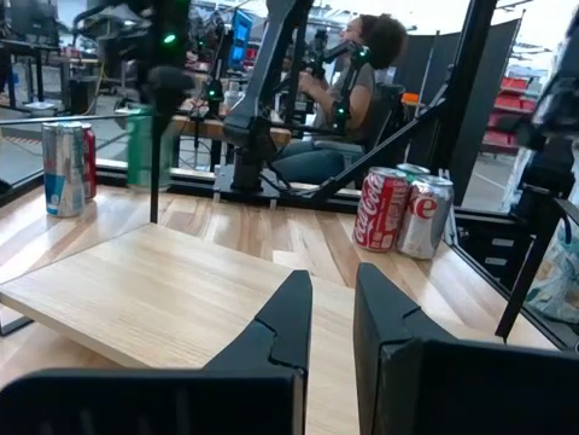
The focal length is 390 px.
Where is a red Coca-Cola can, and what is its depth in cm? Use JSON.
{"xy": [386, 185], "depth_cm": 58.5}
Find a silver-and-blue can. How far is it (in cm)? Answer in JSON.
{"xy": [62, 139], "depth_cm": 54.5}
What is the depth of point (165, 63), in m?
0.501
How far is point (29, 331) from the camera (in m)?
0.349
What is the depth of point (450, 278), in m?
0.564
